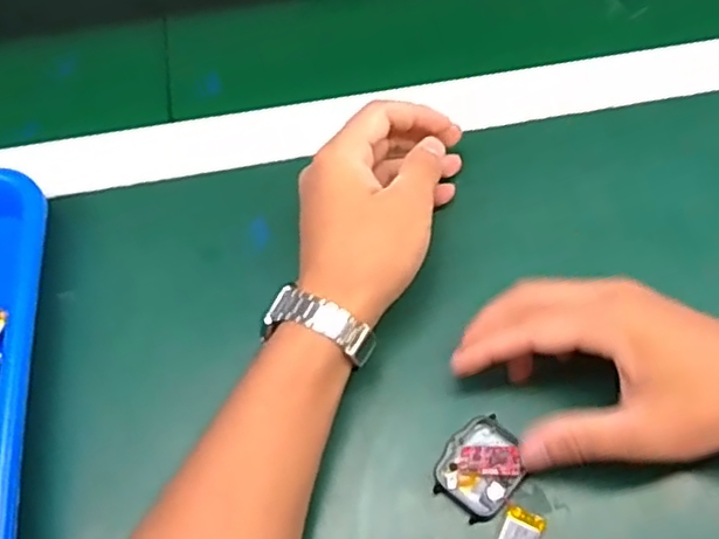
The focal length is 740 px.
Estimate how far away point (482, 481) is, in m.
0.365
